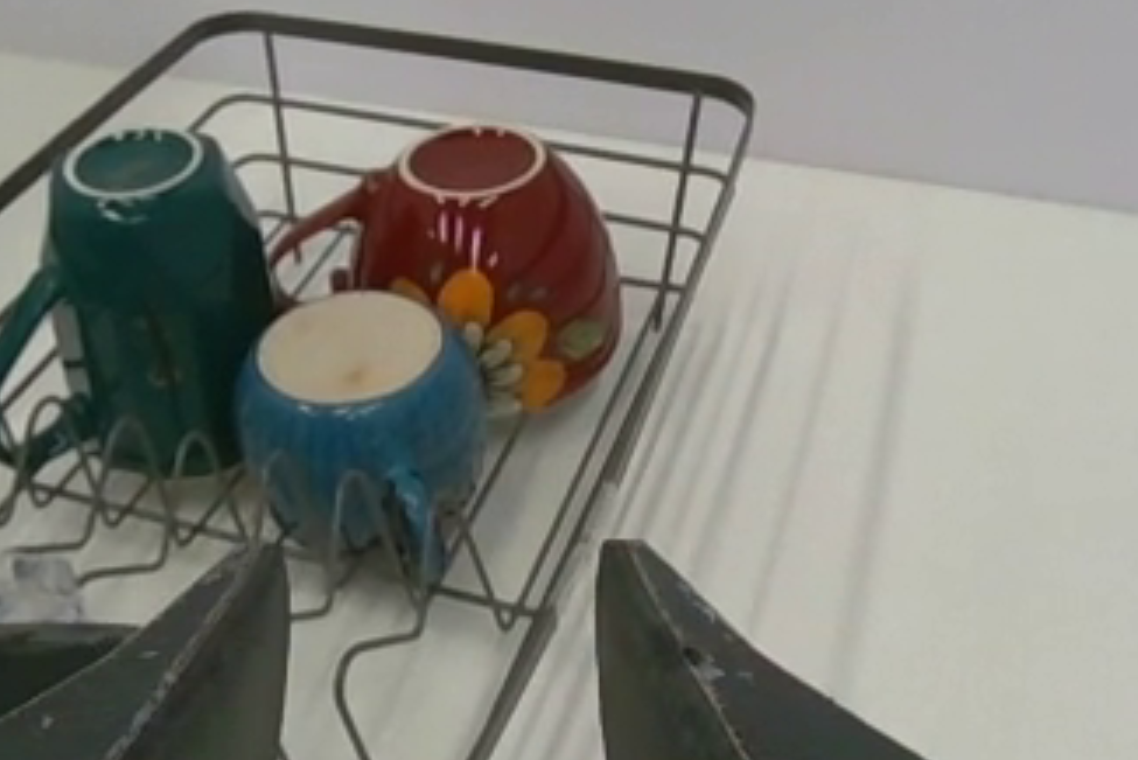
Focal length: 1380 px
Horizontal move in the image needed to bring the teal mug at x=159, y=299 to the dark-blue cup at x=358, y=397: right.
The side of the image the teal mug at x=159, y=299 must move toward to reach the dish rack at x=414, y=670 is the right.
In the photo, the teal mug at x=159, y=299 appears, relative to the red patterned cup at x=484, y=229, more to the left.
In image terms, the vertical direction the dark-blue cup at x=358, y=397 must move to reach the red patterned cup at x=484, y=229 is up.
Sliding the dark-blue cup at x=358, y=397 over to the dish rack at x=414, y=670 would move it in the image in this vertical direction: down.
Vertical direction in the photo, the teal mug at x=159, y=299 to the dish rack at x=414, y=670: down.
